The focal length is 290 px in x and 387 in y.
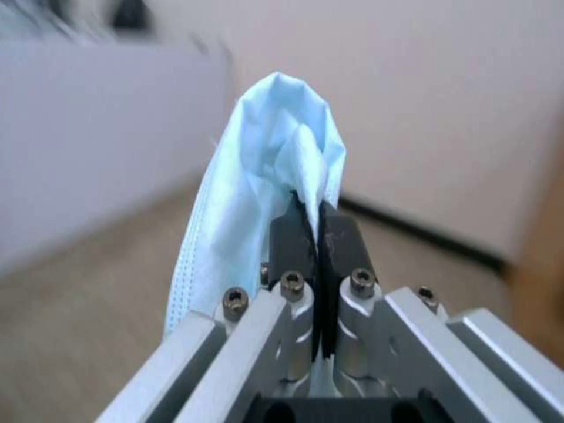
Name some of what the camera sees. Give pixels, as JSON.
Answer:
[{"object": "light-blue mask", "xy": [264, 200]}]

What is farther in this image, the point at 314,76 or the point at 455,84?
the point at 314,76

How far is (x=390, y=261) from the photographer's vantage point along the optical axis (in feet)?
3.012

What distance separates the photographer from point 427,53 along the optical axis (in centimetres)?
83.3

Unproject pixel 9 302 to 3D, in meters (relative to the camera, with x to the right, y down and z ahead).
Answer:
(-0.618, 0.153, 0.645)

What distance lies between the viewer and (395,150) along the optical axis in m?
0.955

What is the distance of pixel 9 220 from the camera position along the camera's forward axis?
0.667 metres

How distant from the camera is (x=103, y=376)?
21.31 inches

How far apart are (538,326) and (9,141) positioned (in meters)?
1.218

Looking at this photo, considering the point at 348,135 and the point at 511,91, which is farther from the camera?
the point at 348,135

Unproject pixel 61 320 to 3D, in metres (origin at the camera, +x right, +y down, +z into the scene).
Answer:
(-0.486, 0.179, 0.624)

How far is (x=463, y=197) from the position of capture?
88.6cm

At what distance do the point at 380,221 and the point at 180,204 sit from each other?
2.454 ft

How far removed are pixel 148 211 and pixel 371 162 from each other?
0.786 meters

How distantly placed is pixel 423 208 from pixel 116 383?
3.029ft

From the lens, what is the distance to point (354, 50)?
0.937 meters

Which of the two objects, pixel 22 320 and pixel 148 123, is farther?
pixel 148 123

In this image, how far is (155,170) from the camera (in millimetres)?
982
